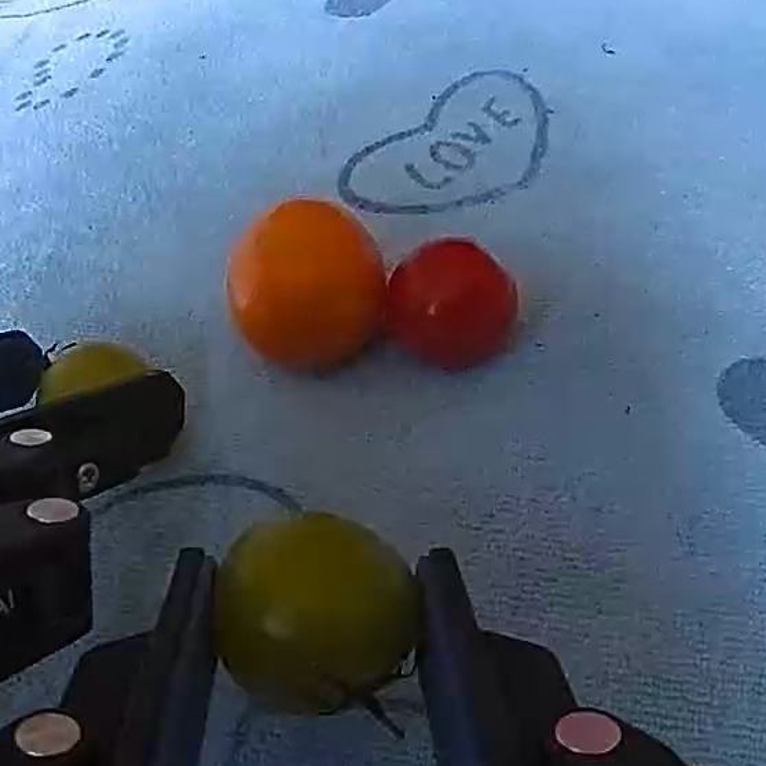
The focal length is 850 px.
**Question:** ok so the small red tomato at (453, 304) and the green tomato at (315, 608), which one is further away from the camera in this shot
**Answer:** small red tomato

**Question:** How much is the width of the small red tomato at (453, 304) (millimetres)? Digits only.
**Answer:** 28

